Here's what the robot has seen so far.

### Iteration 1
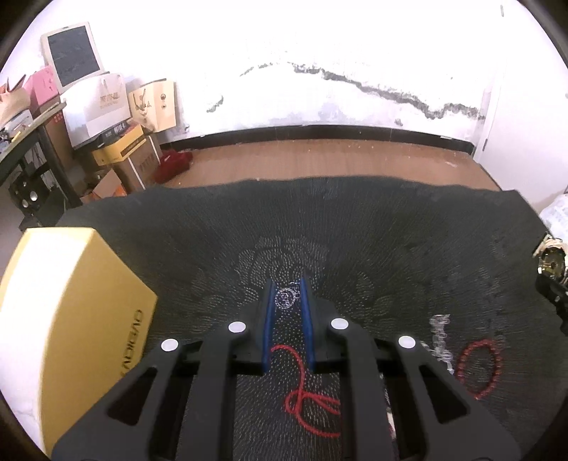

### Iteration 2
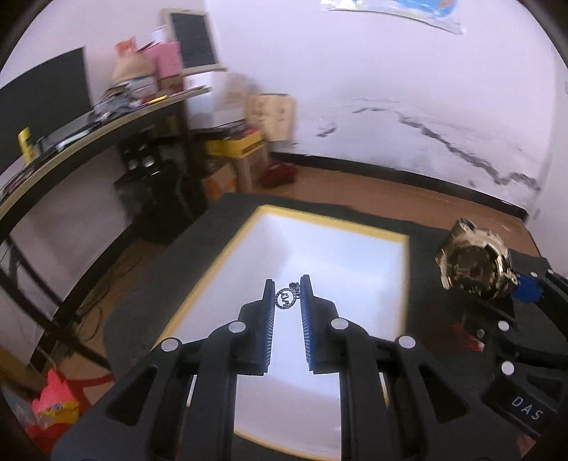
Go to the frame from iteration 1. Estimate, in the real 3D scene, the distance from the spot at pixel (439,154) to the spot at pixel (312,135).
96.7 centimetres

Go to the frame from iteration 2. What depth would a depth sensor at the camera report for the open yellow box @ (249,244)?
35.7 centimetres

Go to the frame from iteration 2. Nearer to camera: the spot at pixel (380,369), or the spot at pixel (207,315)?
The spot at pixel (380,369)

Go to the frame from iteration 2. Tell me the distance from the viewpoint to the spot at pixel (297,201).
56.9 centimetres

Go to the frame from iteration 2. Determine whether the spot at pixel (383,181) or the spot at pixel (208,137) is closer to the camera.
The spot at pixel (208,137)

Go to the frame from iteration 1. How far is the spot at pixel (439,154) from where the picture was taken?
123.6 centimetres

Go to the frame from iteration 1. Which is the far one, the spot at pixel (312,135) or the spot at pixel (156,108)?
The spot at pixel (312,135)

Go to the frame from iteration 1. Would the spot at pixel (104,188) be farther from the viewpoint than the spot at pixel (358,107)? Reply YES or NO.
NO

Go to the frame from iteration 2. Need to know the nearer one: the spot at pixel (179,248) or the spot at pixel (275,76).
The spot at pixel (179,248)

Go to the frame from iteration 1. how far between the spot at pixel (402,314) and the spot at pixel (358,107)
138.5 centimetres

